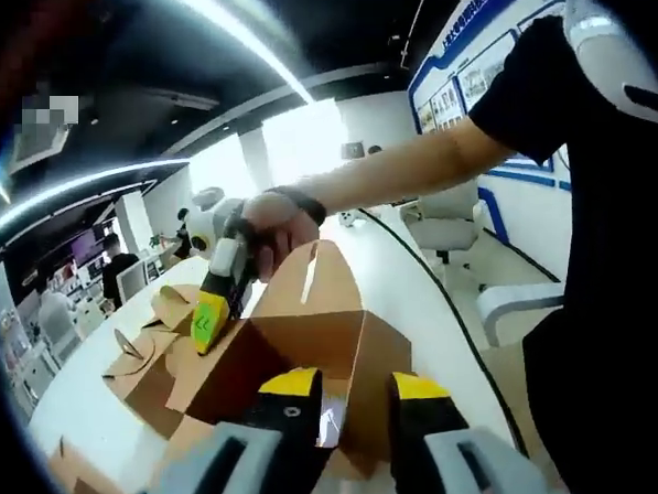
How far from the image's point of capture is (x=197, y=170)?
4.470 metres

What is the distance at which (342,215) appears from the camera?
0.755 meters

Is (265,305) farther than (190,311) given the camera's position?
No

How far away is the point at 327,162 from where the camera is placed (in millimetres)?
4302

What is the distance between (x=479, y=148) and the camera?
251 millimetres

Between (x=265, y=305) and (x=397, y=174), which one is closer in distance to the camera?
(x=265, y=305)

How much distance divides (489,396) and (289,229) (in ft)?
0.814

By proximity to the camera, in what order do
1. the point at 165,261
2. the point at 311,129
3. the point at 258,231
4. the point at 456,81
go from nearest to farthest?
the point at 258,231
the point at 456,81
the point at 165,261
the point at 311,129

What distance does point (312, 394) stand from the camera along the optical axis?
84 millimetres

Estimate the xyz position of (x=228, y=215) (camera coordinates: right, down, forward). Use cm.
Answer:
(-10.6, -3.4, 22.6)

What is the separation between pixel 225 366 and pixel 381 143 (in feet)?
15.061

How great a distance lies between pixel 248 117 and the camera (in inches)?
159.89

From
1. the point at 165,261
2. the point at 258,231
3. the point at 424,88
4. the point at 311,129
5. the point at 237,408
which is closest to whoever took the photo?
the point at 237,408

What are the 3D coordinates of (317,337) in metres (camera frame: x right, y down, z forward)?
(-0.008, 0.064, 0.155)

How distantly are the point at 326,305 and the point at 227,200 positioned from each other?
172 mm

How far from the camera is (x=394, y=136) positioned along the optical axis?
4.011m

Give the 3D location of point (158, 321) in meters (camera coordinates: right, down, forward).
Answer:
(-0.216, 0.085, 0.219)

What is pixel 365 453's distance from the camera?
0.068 metres

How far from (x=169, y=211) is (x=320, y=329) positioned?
6127 millimetres

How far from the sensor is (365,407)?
0.087m

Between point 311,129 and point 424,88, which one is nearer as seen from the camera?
point 424,88

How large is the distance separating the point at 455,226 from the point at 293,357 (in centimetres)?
147.4

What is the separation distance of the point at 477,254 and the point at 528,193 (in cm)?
80.1
